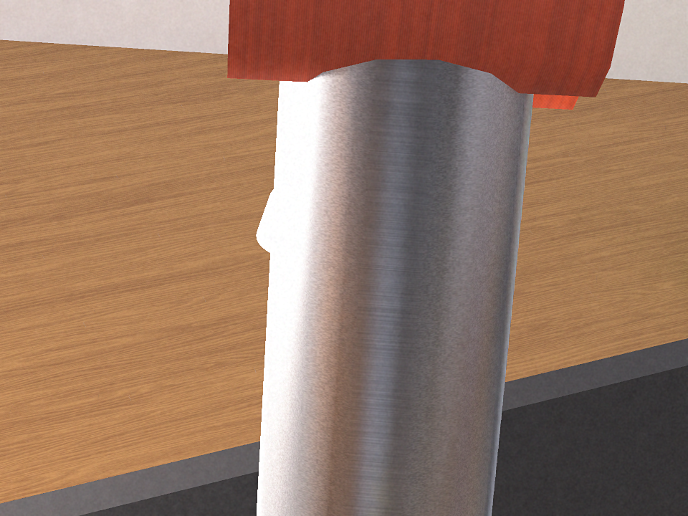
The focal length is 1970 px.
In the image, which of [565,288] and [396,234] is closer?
[396,234]

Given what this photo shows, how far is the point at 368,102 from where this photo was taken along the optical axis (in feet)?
2.03

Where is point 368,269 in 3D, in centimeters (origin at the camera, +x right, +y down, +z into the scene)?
(0.8, 0.4, 63.6)

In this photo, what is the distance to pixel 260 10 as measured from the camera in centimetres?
59.5

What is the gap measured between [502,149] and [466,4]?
6.1 cm

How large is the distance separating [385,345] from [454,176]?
0.200ft

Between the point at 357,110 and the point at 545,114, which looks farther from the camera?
the point at 545,114

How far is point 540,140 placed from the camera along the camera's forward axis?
3213 millimetres

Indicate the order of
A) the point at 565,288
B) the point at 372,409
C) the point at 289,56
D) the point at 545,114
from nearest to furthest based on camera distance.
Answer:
the point at 289,56
the point at 372,409
the point at 565,288
the point at 545,114

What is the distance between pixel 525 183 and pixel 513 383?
2141 mm

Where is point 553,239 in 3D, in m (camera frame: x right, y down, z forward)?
(0.315, -0.029, 2.960)

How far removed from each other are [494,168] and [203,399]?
77.15 inches

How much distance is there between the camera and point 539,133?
3.23 meters

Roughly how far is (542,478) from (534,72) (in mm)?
409

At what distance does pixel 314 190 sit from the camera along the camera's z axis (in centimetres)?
63.7

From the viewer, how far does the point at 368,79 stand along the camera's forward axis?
2.018 ft

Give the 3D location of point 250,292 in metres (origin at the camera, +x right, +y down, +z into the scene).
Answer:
(-0.132, 0.048, 2.786)

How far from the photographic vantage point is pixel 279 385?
673 mm

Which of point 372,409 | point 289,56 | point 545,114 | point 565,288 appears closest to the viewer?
point 289,56

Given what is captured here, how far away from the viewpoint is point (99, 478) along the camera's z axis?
7.947ft

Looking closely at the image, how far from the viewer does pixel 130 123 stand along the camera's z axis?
316.6cm

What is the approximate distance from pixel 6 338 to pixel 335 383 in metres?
2.05

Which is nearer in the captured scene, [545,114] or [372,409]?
[372,409]
